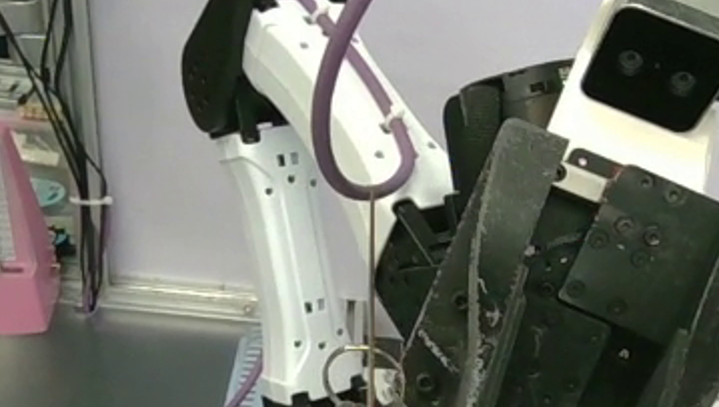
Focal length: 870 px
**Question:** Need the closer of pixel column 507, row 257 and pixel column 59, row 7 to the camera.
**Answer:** pixel column 507, row 257

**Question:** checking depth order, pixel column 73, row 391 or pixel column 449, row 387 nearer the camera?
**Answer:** pixel column 449, row 387

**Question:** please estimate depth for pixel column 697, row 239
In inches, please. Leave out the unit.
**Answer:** 10.5

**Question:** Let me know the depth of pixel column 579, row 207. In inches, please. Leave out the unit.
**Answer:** 11.2

